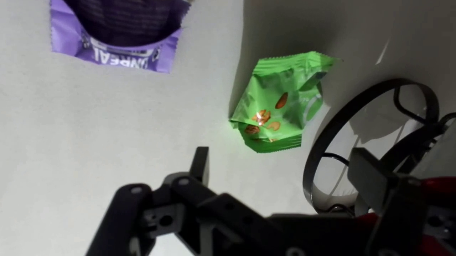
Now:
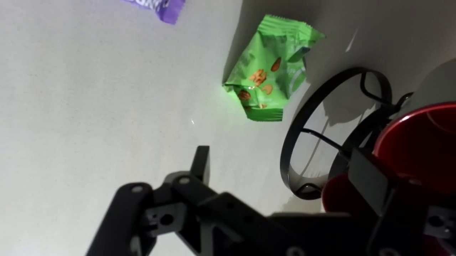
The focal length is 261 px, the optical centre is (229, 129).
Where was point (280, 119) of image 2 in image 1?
[298, 145]
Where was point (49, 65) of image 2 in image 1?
[53, 126]
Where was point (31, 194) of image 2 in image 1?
[54, 234]
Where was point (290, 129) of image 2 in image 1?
[312, 153]
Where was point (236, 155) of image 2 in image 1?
[252, 183]
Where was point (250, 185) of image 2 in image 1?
[272, 208]
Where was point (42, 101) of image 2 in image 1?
[52, 157]
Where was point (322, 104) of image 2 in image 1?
[348, 123]
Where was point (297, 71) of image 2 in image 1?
[311, 99]
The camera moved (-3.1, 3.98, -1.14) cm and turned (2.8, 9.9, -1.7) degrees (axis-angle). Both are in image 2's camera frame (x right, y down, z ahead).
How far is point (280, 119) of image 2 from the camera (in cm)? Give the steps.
In image 1: (298, 145)
Lens distortion: small
Corrected for the turn = (298, 145) rotated by (-2.8, -9.9, 1.7) degrees = (251, 159)
Parallax in y = 159 - 119 = 40 px
Pixels from centre = 159 - 129 = 30 px
Depth = (focal length * move down - pixels from centre * move ahead) / parallax = (261 * 3.98 - 30 * (-1.14)) / 40 = (1038.78 - (-34.2)) / 40 = 1072.98 / 40 = 26.8 cm
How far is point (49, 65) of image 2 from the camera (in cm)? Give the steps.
In image 1: (53, 126)
Lens distortion: small
Corrected for the turn = (53, 126) rotated by (-2.8, -9.9, 1.7) degrees = (-22, 133)
Parallax in x = -22 - 49 = -71 px
Pixels from centre = -22 - 229 = -251 px
Depth = (focal length * move right - pixels from centre * move ahead) / parallax = (261 * (-3.1) - (-251) * (-1.14)) / (-71) = (-809.1 - 286.14) / (-71) = -1095.24 / (-71) = 15.4 cm
